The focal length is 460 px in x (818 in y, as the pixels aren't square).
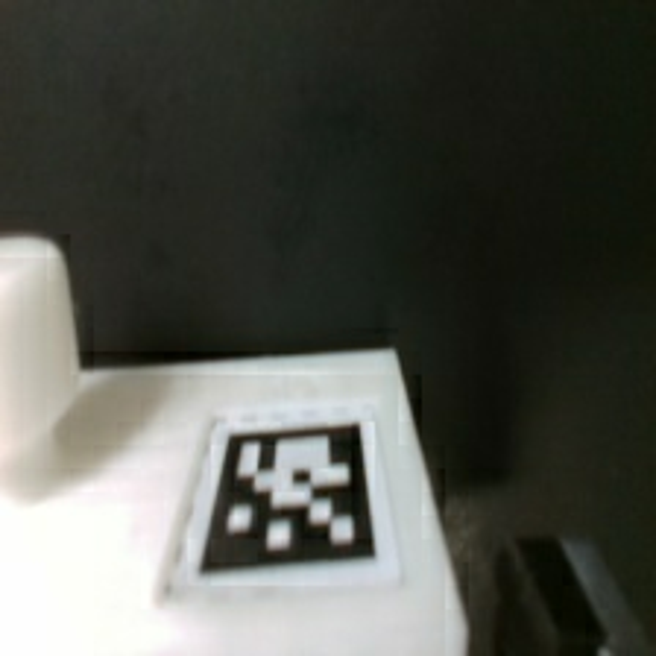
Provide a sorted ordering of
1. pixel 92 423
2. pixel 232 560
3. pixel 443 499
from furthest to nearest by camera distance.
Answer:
1. pixel 443 499
2. pixel 92 423
3. pixel 232 560

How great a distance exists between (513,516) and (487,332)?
2.6cm

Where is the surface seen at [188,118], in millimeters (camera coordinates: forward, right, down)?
(84, -26, -21)

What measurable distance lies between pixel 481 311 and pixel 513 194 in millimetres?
14

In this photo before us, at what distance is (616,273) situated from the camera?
91 millimetres

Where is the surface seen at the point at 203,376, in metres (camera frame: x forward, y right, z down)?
(0.083, -0.023, 0.005)

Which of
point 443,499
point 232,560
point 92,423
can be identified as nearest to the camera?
point 232,560

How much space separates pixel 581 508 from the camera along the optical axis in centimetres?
10.1

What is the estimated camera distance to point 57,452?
2.63 inches

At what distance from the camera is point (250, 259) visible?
0.089 metres

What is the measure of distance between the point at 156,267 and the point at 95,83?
0.021 metres

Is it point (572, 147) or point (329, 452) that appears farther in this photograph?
point (572, 147)

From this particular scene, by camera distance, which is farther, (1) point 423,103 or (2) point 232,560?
(1) point 423,103

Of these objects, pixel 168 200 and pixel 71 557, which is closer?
pixel 71 557

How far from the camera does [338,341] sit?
93 millimetres

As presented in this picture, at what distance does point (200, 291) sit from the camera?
9.0 centimetres

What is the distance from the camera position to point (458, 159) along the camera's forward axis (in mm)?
86

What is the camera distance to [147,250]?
0.291ft

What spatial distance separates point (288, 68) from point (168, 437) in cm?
4.1

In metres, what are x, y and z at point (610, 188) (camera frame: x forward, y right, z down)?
(0.088, 0.053, -0.014)

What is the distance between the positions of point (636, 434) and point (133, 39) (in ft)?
0.357

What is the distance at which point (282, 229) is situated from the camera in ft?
0.290

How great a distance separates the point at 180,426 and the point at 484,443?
6.2 centimetres
